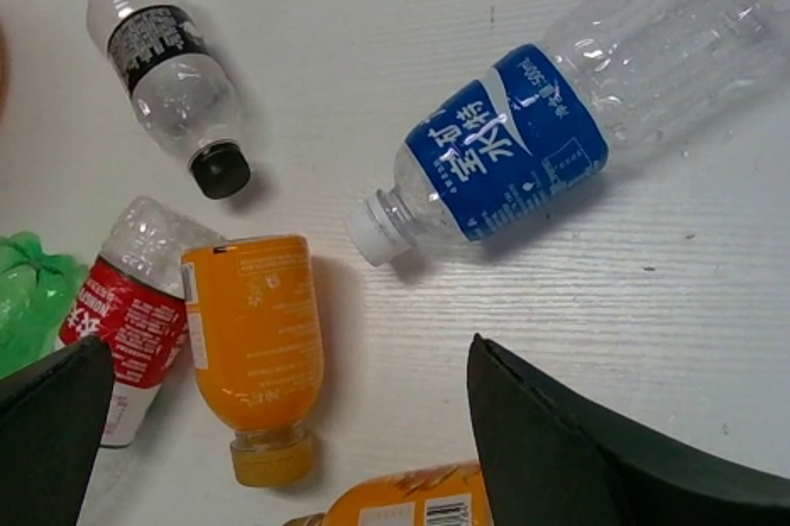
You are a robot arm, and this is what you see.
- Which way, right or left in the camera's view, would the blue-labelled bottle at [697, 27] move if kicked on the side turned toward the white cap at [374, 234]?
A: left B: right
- B
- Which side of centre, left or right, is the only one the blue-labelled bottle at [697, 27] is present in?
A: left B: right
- B
